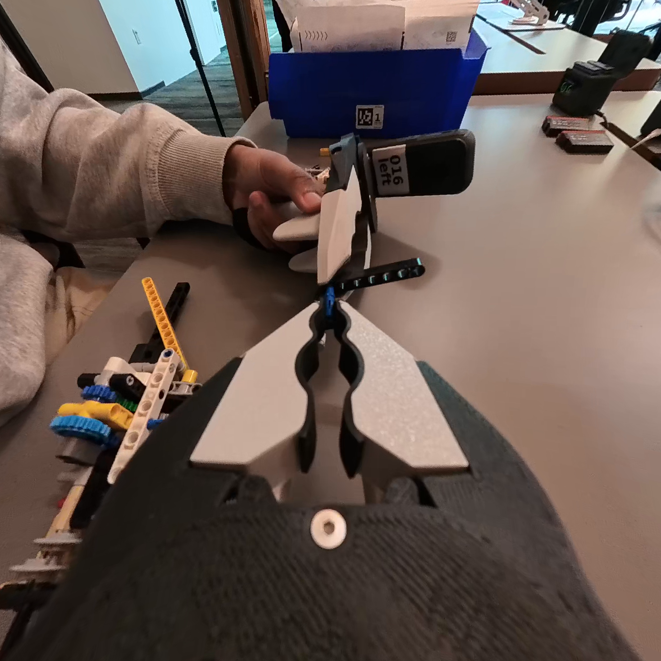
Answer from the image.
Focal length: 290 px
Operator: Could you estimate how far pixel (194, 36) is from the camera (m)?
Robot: 3.936 m
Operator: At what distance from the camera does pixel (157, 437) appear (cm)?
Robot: 6.9 cm
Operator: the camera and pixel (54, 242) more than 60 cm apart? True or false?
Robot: false
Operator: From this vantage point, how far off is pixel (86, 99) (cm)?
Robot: 28.7 cm
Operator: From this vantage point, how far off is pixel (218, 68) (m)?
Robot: 4.082 m
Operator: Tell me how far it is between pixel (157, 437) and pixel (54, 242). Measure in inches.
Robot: 18.4 in
